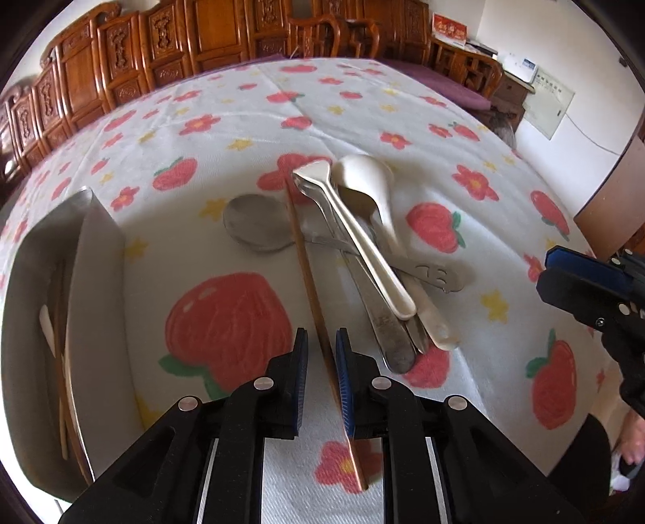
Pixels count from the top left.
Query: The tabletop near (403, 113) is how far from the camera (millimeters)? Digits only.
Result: 282
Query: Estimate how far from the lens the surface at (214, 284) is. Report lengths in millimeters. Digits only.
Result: 144
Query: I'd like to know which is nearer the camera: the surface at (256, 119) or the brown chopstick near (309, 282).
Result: brown chopstick near (309, 282)
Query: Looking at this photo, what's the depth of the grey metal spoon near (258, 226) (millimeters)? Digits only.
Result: 164
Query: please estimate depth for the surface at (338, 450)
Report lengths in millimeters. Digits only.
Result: 103
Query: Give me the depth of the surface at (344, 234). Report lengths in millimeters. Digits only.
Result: 160
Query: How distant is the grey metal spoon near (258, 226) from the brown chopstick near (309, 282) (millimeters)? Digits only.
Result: 55
